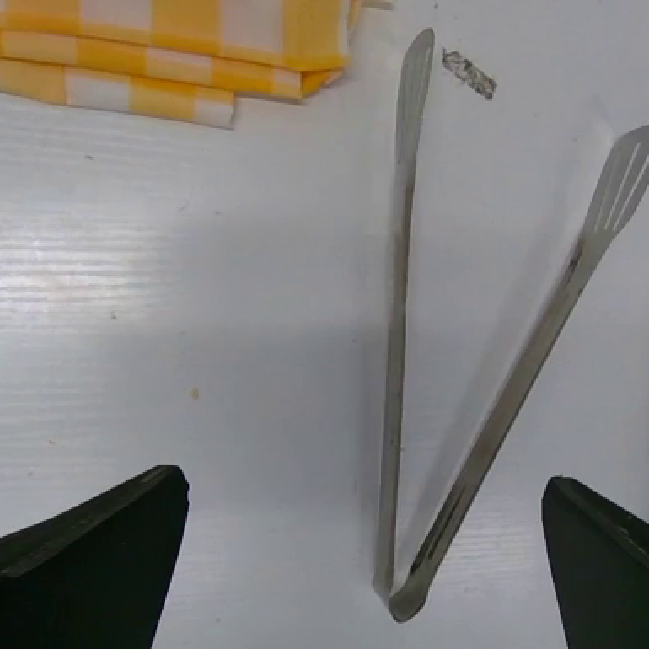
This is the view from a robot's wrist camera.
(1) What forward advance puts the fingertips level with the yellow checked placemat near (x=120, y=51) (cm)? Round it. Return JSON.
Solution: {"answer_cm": 19}
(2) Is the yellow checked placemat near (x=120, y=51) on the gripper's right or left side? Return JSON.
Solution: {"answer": "left"}
